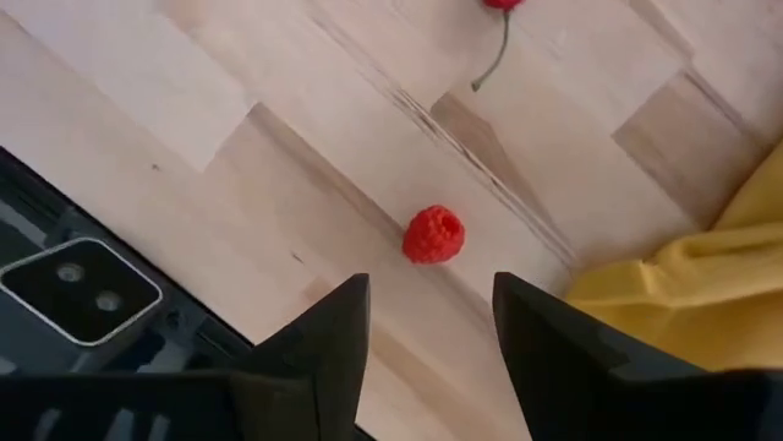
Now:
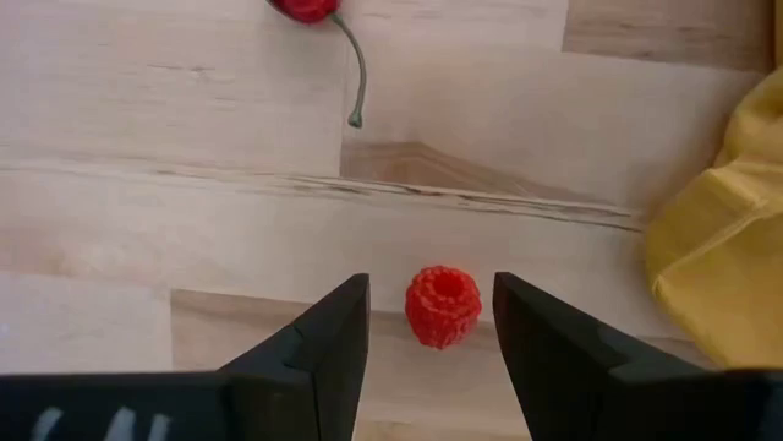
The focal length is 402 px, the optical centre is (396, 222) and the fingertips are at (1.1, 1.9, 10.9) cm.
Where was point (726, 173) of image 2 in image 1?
[646, 268]
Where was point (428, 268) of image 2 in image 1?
[443, 207]
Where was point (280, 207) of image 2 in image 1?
[375, 102]
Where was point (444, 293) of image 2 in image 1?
[446, 228]
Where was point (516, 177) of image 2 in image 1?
[531, 191]
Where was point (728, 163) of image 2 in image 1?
[652, 265]
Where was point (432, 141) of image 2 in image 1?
[499, 133]
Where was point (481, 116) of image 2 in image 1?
[539, 141]
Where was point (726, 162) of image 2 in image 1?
[651, 263]
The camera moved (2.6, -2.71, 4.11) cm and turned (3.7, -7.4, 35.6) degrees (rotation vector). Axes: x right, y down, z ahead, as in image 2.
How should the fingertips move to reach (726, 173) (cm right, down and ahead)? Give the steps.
In image 1: (646, 268)
Lens distortion: small
Corrected for the turn = (646, 268) rotated by (-3.7, 7.4, -35.6) degrees = (706, 113)
Parallax in y = 113 - 173 = -60 px
Pixels from centre = 113 - 222 = -109 px
Depth = (focal length * move down - pixels from centre * move ahead) / parallax = (402 * (-2.71) - (-109) * 4.11) / (-60) = (-1089.42 - (-447.99)) / (-60) = -641.43 / (-60) = 10.7 cm
Right of the camera = (x - centre x) * depth / focal length = (726 - 396) * 10.7 / 402 = 8.8 cm
Down from the camera = (y - centre y) * depth / focal length = (173 - 222) * 10.7 / 402 = -1.3 cm
From the fingertips = (right, down, depth) - fingertips = (8.8, -1.3, 10.7) - (1.1, 1.9, 10.9) = (7.7, -3.2, -0.2) cm
If I closed now, would that point be between the fingertips? no
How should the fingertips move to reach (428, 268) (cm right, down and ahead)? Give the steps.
In image 1: (443, 207)
Lens distortion: small
Corrected for the turn = (443, 207) rotated by (-3.7, 7.4, -35.6) degrees = (483, 190)
Parallax in y = 190 - 268 = -78 px
Pixels from centre = 190 - 222 = -32 px
Depth = (focal length * move down - pixels from centre * move ahead) / parallax = (402 * (-2.71) - (-32) * 4.11) / (-78) = (-1089.42 - (-131.52)) / (-78) = -957.9 / (-78) = 12.3 cm
Right of the camera = (x - centre x) * depth / focal length = (428 - 396) * 12.3 / 402 = 1.0 cm
Down from the camera = (y - centre y) * depth / focal length = (268 - 222) * 12.3 / 402 = 1.4 cm
From the fingertips = (right, down, depth) - fingertips = (1.0, 1.4, 12.3) - (1.1, 1.9, 10.9) = (-0.1, -0.5, 1.4) cm
If I closed now, would that point be between the fingertips? maybe
